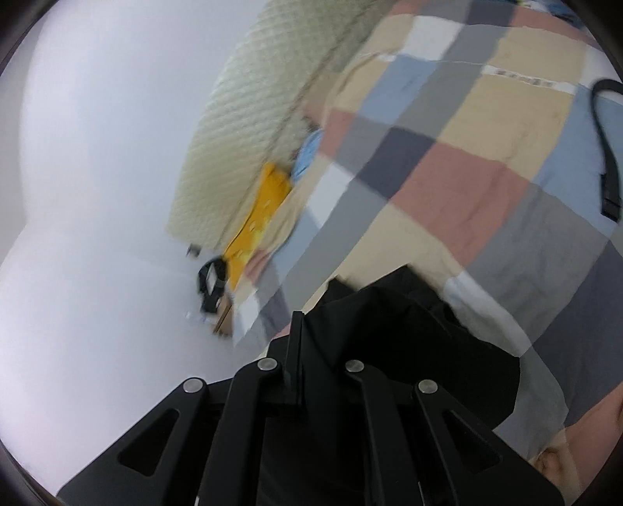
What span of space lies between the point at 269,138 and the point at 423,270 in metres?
0.901

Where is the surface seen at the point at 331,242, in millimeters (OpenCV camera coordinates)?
(57, -37, 643)

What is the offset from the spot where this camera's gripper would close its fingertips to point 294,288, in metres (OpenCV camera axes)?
(-0.048, 0.065, 0.615)

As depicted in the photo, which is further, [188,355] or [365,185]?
[188,355]

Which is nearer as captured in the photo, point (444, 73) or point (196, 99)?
point (444, 73)

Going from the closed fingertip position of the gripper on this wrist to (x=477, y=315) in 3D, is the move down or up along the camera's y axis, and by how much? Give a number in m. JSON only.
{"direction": "down", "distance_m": 0.046}

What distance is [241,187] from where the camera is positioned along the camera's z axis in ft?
3.726

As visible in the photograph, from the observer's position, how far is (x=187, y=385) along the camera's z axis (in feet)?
0.208

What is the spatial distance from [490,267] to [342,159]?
542 mm

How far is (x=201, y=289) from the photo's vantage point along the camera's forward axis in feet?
5.491

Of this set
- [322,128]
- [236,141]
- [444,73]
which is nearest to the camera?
[444,73]

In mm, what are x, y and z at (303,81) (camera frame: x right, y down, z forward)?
(-26, -727, 803)

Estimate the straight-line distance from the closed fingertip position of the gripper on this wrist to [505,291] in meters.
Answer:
0.285

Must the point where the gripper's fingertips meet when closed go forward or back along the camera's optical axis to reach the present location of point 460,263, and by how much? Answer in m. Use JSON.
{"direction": "forward", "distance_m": 0.187}

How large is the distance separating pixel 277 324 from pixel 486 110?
827 millimetres

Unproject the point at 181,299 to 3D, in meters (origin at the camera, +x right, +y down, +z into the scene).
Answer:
(-0.936, 0.314, 1.555)

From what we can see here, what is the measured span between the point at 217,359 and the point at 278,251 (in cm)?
100.4

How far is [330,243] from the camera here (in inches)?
25.26

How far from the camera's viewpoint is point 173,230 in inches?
50.05

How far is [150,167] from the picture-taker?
3.363ft

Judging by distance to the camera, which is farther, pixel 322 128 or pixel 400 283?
pixel 322 128

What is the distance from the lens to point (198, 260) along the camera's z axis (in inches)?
63.30

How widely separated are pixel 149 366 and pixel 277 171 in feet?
4.376

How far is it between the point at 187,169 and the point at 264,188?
1.380 ft

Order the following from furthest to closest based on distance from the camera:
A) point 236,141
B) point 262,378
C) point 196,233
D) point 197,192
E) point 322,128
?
point 196,233, point 197,192, point 236,141, point 322,128, point 262,378

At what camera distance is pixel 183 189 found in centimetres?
109.5

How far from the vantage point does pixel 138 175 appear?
3.399ft
